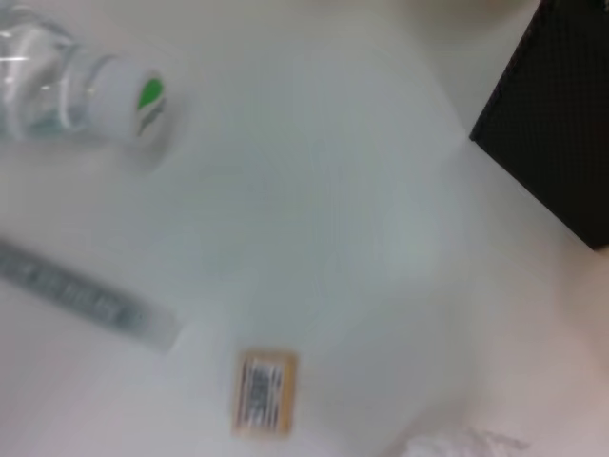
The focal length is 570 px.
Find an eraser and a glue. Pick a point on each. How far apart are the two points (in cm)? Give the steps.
Eraser: at (265, 391), depth ≈ 22.4 cm
Glue: at (76, 289), depth ≈ 23.6 cm
Offset across the image ≈ 8.7 cm
Depth offset = 23.6 - 22.4 = 1.2 cm
Total distance = √(offset across the image² + depth offset²) = √(8.7² + 1.2²) = 8.8 cm
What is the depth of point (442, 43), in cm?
25.3
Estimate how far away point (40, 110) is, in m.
0.22
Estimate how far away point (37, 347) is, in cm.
24.1
